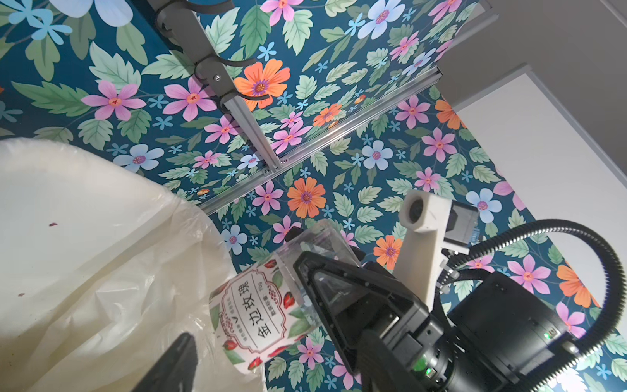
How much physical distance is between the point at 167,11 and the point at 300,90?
31.3 cm

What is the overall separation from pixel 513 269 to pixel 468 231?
0.679 meters

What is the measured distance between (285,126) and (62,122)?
0.415 metres

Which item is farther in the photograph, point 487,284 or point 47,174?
point 487,284

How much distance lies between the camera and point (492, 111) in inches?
33.33

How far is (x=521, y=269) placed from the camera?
2.421 ft

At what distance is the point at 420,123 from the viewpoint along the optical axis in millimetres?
807

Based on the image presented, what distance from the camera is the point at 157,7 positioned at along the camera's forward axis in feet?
0.755

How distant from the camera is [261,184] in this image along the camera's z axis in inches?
31.28

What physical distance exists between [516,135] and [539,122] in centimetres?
7.2

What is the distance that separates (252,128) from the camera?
49.5 cm

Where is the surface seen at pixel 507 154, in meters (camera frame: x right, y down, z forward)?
(0.552, -0.112, 0.821)

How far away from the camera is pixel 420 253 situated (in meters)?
0.211

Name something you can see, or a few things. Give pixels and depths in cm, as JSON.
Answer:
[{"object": "crinkled white liner", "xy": [63, 244], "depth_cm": 18.7}]

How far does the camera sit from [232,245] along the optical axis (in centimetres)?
77.0

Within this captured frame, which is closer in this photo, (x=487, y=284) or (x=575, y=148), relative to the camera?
(x=487, y=284)

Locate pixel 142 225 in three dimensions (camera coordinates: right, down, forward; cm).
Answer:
(-16.7, 2.7, 23.5)

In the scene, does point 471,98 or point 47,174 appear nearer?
point 47,174
